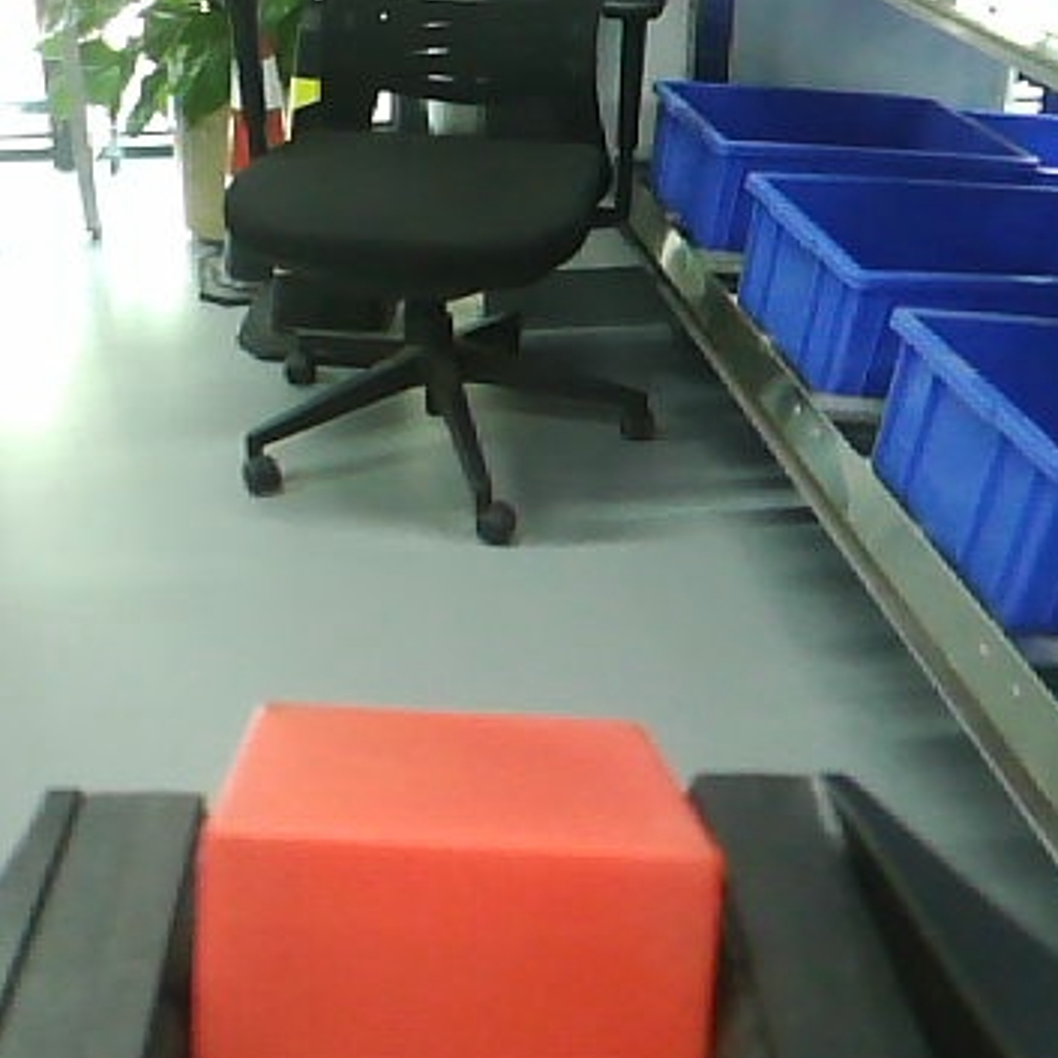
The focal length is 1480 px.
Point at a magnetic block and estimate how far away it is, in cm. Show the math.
Location: (460, 915)
Opposite edges: (197, 973), (712, 992)
Span in pixels = √((712 - 197)² + (992 - 973)²) = 515 px
Real span ≈ 3.2 cm
Distance = focal length · real span / span in pixels = 1480 · 3.2 / 515 = 9.2 cm
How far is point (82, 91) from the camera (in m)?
2.925
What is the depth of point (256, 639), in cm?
181.7
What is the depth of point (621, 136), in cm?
202.5
